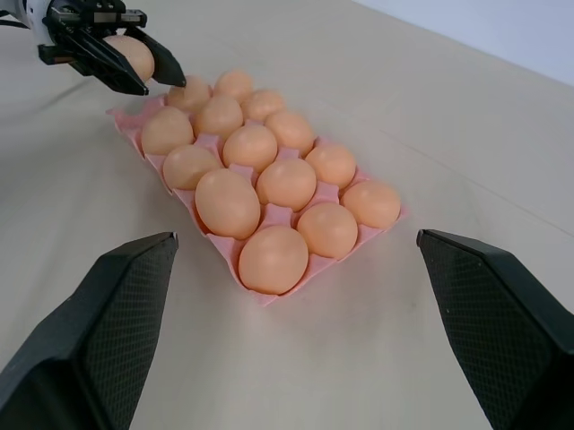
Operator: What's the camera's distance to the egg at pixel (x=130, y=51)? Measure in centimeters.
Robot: 27
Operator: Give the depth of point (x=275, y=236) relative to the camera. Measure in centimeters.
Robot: 21
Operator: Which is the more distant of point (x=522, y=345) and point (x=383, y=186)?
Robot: point (x=383, y=186)
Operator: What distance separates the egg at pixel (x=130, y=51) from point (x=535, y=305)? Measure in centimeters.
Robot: 30
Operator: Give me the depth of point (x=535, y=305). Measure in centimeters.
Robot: 6
